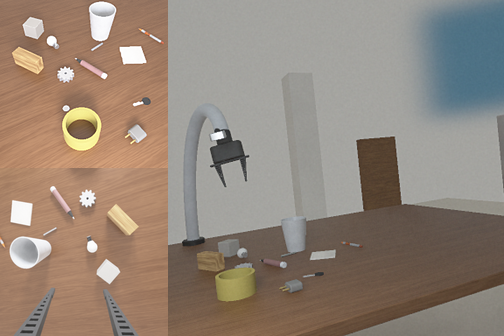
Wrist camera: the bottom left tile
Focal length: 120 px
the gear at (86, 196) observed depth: 14.2 in
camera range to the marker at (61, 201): 14.6 in
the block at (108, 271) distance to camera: 13.7 in
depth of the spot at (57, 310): 17.7 in
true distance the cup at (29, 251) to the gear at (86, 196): 10.2 in
